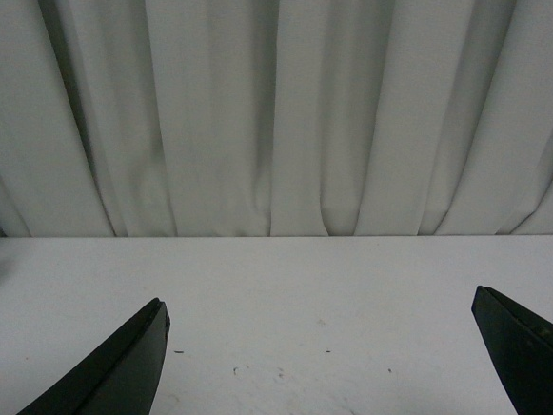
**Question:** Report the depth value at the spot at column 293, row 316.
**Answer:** 45.6 centimetres

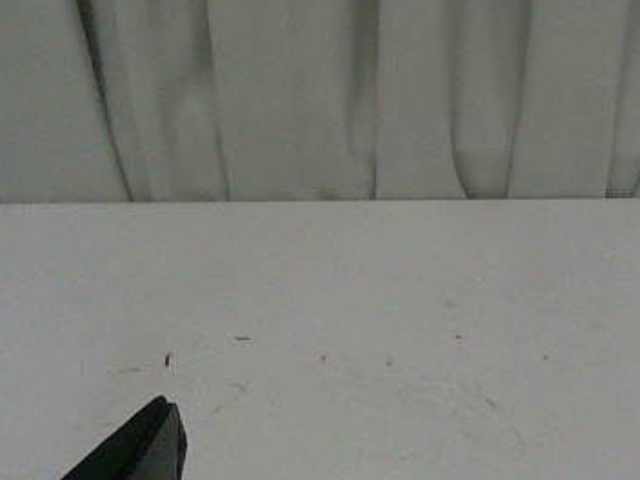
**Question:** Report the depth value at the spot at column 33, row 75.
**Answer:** 61.1 centimetres

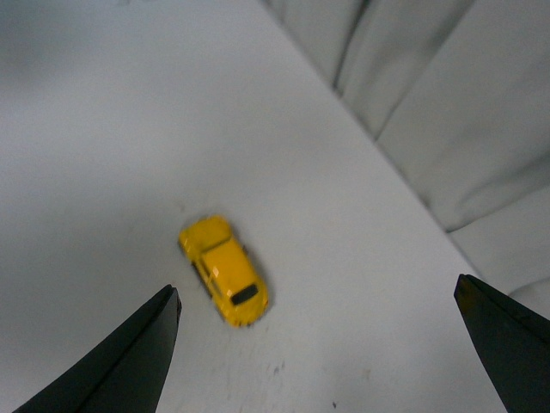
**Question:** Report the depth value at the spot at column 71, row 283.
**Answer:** 29.8 centimetres

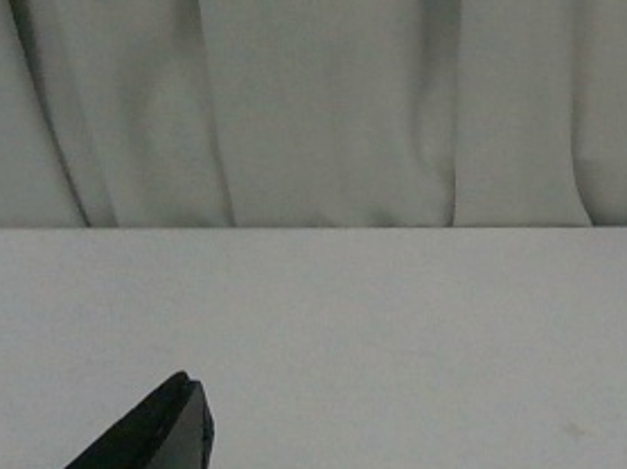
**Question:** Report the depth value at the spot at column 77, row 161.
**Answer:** 61.5 centimetres

